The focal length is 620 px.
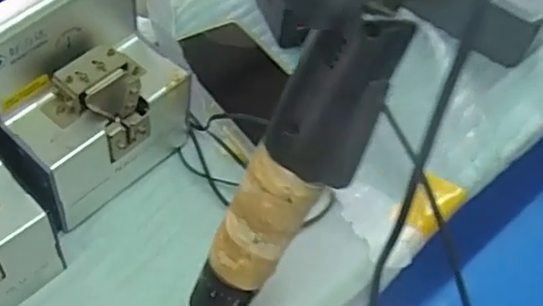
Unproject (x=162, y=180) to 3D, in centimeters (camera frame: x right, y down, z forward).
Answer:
(-8.3, 2.1, 46.3)

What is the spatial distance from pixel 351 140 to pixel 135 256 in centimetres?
19.4

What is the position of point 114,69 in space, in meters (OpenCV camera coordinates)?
(-0.102, -0.055, 0.394)

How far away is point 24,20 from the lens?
1.173 ft

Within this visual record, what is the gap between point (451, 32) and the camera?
59.8cm

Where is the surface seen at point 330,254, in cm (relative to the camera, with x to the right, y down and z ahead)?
(3.7, 6.9, 43.4)

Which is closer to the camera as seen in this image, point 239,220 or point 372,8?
point 372,8

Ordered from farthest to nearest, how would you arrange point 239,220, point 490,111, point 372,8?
1. point 490,111
2. point 239,220
3. point 372,8

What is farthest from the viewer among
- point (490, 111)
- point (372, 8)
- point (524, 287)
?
point (524, 287)

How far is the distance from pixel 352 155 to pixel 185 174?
201 millimetres

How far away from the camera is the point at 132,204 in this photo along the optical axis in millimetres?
442

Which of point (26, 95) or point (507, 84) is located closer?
point (26, 95)

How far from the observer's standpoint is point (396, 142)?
0.507 meters

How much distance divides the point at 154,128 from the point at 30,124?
0.089 metres

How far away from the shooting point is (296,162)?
30.0cm

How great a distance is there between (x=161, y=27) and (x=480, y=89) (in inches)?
10.46

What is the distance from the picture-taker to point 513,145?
53.2cm

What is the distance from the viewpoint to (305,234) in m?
0.449

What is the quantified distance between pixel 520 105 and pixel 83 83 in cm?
35.7

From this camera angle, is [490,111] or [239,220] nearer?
[239,220]

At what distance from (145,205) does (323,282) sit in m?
0.135

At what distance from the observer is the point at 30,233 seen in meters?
0.348

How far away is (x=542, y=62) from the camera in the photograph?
0.588 m
